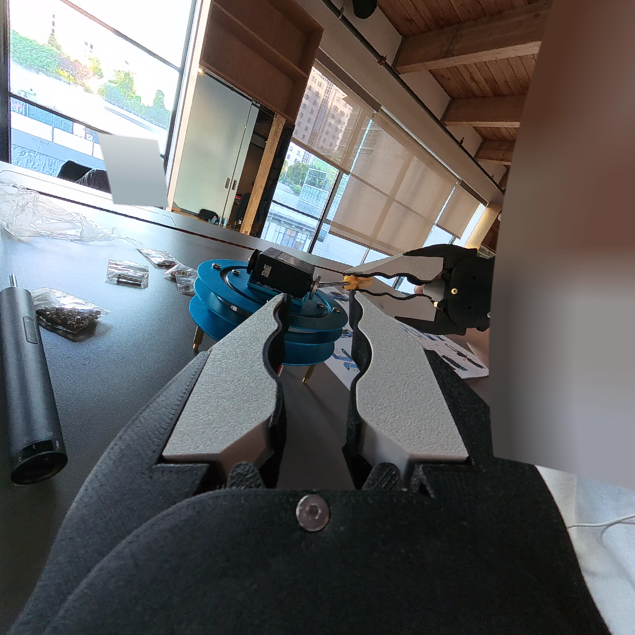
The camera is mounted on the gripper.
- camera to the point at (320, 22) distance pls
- roughly 2828 millimetres
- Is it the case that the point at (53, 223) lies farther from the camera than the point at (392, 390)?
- yep
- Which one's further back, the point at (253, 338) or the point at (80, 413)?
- the point at (80, 413)
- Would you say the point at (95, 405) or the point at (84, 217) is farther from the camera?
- the point at (84, 217)
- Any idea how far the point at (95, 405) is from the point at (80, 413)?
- roughly 8 millimetres
